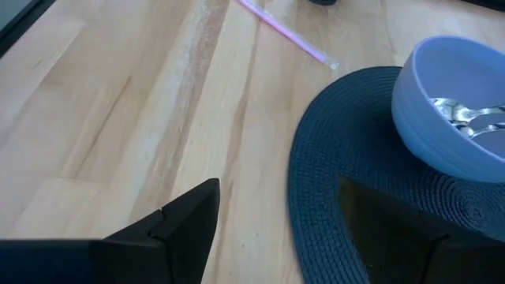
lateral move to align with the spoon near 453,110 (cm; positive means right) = 19.0
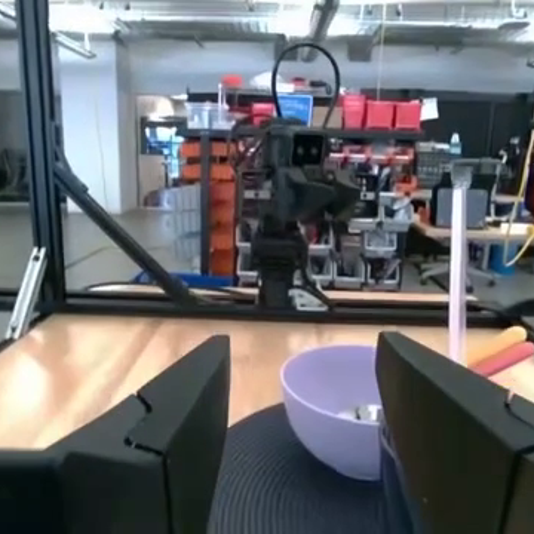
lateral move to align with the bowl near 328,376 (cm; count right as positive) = 5.8
